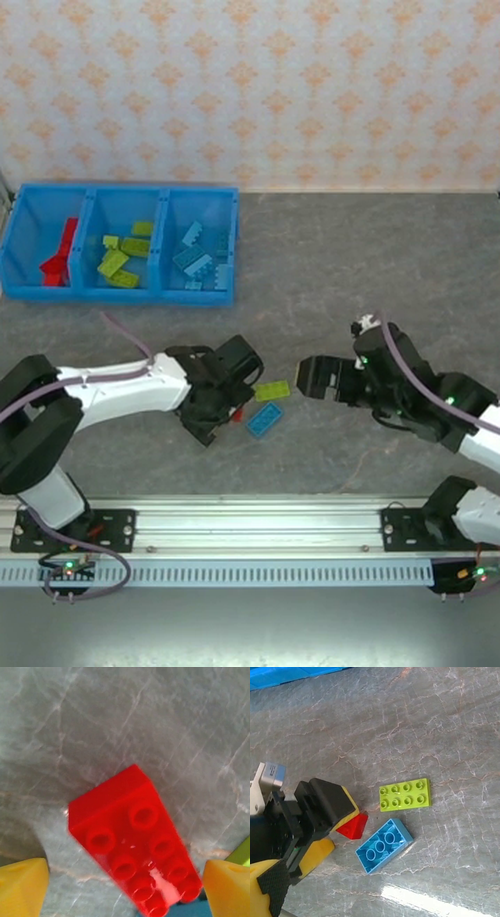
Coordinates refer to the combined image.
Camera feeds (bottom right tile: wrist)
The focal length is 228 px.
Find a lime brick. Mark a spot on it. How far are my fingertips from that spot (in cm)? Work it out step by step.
Where the fingertips would meet: at (399, 870), depth: about 9.3 cm
Lime brick: at (405, 794), depth: about 26.6 cm
Ahead = object depth - fingertip depth = 26.6 - 9.3 = 17.3 cm
Right of the fingertips: about 0.8 cm
Down from the fingertips: about -2.5 cm
Straight-line distance = sqrt(ahead^2 + right^2 + down^2) = sqrt(17.3^2 + 0.8^2 + (-2.5)^2) = 17.5 cm
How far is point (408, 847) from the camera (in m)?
0.26
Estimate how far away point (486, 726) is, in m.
0.24
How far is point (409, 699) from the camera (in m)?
0.29
